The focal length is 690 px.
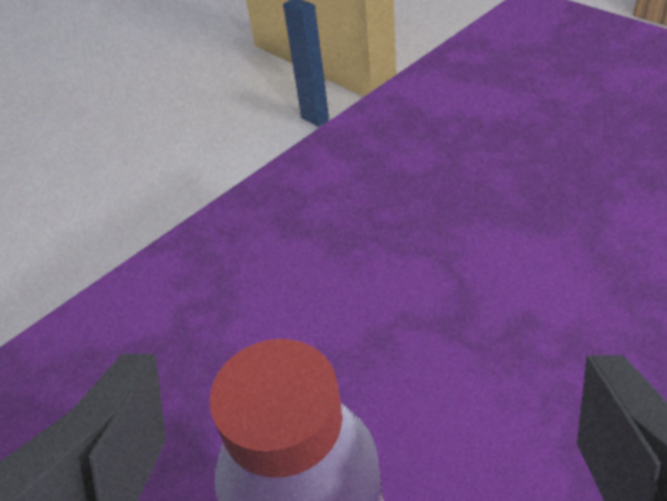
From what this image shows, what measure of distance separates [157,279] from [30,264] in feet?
4.115

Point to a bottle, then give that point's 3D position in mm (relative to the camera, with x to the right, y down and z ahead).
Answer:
[299,474], at (-8, 53, 162)

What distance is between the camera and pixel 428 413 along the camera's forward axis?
0.956 ft

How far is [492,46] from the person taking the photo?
1.585ft

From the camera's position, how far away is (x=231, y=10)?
2191 millimetres

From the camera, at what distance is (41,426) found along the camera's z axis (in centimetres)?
30.6

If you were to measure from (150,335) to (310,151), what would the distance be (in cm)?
15.4

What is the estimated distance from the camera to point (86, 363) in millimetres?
327

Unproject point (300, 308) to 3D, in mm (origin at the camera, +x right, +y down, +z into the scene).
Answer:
(-16, 28, 338)

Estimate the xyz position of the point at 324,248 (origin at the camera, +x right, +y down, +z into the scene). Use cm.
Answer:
(-0.5, -0.1, 36.4)

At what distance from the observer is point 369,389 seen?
0.302 metres

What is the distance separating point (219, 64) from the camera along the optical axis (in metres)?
1.971

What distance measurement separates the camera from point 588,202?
0.368 metres

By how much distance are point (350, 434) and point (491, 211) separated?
0.731 feet
